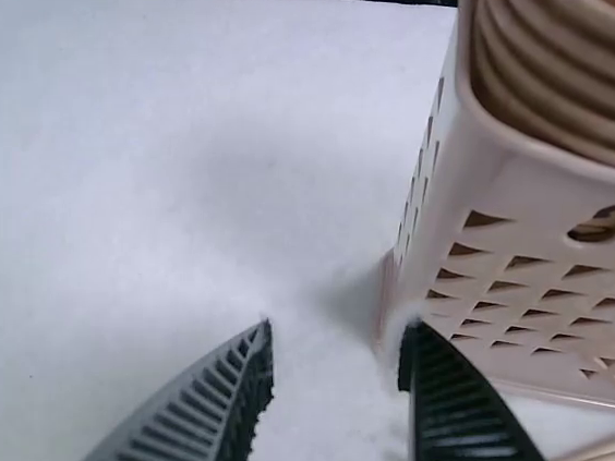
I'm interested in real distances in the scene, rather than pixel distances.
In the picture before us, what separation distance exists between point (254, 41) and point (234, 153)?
0.109m

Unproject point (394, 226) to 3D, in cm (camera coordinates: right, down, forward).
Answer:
(4.8, -0.2, 27.5)

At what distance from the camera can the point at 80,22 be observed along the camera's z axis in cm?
37.9

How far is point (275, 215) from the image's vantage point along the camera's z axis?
0.280m

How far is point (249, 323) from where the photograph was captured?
0.244 m

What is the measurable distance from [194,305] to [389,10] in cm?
27.5

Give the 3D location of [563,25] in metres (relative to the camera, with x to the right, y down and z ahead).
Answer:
(0.046, -0.037, 0.090)

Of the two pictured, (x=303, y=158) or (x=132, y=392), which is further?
(x=303, y=158)

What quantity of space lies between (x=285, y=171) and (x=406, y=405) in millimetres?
149

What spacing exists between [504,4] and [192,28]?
318 millimetres

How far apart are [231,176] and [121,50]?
14.8 centimetres

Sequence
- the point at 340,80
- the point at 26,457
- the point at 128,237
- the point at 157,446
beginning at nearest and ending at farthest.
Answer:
the point at 157,446, the point at 26,457, the point at 128,237, the point at 340,80

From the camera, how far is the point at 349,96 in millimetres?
333

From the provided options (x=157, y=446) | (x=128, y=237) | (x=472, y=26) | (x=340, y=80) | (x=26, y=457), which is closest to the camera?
(x=157, y=446)

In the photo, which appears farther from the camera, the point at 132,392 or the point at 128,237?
the point at 128,237

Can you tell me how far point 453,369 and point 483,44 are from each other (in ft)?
0.235

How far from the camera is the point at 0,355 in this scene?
23.6 cm

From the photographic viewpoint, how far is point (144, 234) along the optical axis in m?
0.273

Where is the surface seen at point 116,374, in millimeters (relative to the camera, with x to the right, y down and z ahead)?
(-90, 68, 230)

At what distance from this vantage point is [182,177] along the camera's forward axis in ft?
0.970

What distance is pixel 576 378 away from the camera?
198 mm

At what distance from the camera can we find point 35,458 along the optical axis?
21.0cm
